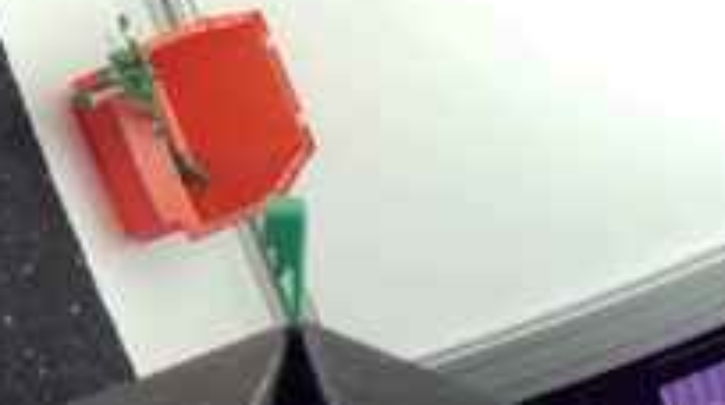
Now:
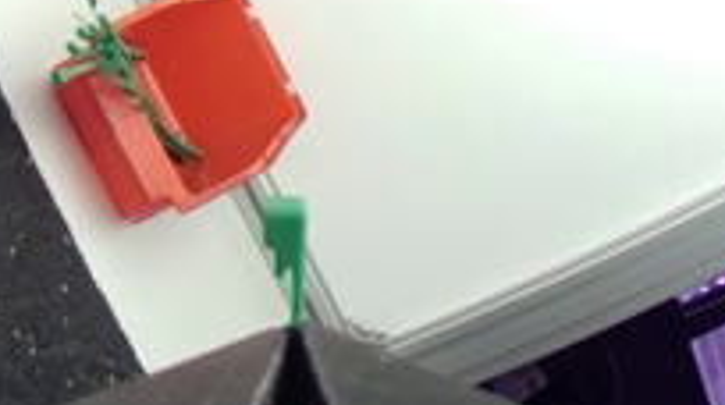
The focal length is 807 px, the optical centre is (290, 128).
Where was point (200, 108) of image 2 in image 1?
[211, 132]
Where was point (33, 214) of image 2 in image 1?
[49, 233]
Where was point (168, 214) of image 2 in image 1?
[177, 238]
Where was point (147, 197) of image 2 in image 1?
[159, 220]
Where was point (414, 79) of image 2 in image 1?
[421, 119]
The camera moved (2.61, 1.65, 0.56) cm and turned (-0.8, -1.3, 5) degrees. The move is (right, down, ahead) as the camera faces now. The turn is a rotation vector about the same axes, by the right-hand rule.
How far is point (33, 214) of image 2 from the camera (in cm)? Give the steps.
Same point in image 1: (49, 233)
Lens distortion: too large to triangulate
Depth ≈ 47.7 cm
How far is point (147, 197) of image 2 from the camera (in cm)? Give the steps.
Same point in image 1: (159, 220)
Lens distortion: small
With the camera's turn undone = (159, 220) rotated by (0.8, 1.3, -5) degrees = (186, 219)
Disparity in x = 186 - 147 = 39 px
Pixels from centre = 186 - 290 = -104 px
Depth = (focal length · move right - pixels from centre · move ahead) / disparity = (807 · 2.61 - (-104) · 0.56) / 39 = (2106.27 - (-58.24)) / 39 = 2164.51 / 39 = 55.5 cm
